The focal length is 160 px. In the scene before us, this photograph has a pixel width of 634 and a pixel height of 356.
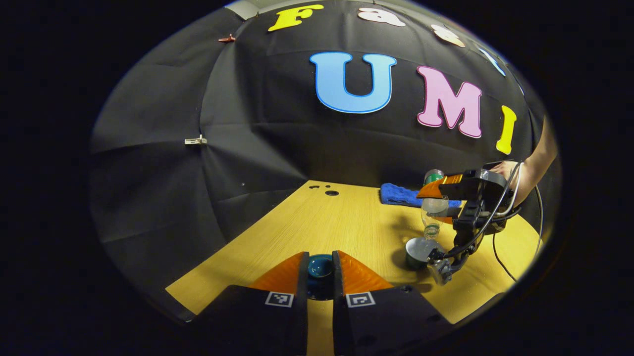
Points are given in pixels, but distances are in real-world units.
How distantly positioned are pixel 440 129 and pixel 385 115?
24.5 centimetres

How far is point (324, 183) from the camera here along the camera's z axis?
2.405ft

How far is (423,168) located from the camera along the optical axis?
0.552 metres

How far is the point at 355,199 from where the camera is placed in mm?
563

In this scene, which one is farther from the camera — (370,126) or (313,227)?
(370,126)

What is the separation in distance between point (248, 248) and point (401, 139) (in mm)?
638

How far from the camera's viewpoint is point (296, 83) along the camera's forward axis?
0.521 m

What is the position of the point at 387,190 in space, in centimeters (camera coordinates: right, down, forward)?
(28.2, 4.3, 58.4)

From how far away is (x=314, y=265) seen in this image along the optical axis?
0.388 ft

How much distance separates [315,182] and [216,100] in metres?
0.646

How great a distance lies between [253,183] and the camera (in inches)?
26.97

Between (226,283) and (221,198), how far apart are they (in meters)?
0.515

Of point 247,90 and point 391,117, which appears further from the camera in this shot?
point 247,90

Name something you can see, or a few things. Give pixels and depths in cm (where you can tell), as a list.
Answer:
- clear water bottle (430,221)
- blue cloth (402,195): 54.6 cm
- dark teal teacup lid (320,267): 11.7 cm
- cable (500,262)
- wooden table (322,222): 39.8 cm

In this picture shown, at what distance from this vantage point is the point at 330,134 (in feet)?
1.972

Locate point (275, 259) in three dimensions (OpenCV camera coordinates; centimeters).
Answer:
(-7.9, 16.8, 25.3)

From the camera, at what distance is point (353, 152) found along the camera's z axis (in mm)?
612

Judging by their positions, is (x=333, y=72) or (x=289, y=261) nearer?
(x=289, y=261)
